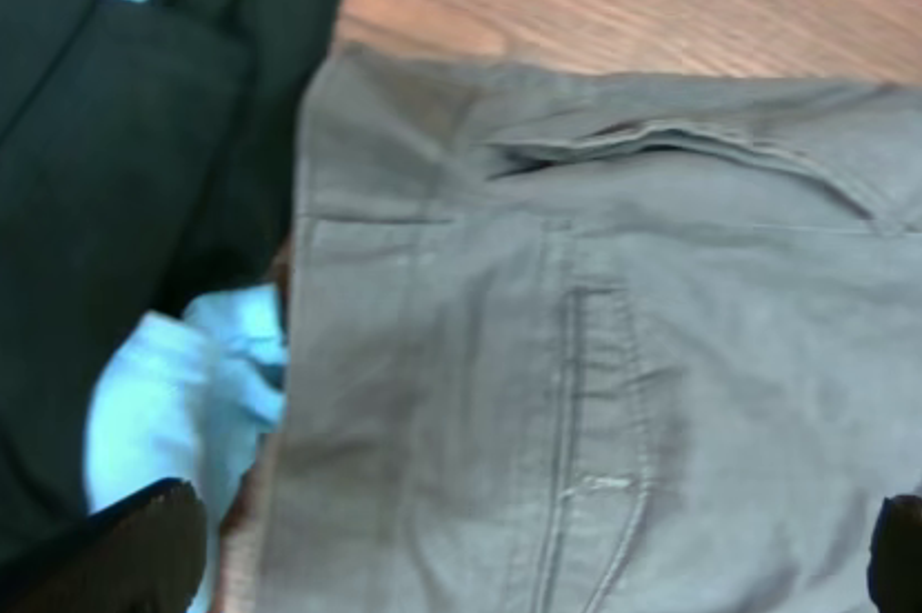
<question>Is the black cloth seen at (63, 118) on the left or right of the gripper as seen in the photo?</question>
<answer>left</answer>
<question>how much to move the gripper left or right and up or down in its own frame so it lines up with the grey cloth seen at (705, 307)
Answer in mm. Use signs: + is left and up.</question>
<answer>(-64, -67)</answer>
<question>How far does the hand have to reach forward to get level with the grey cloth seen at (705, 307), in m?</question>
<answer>0.176</answer>
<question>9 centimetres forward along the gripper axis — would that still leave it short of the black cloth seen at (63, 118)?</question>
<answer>Yes</answer>
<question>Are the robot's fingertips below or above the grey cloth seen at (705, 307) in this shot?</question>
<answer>Below</answer>
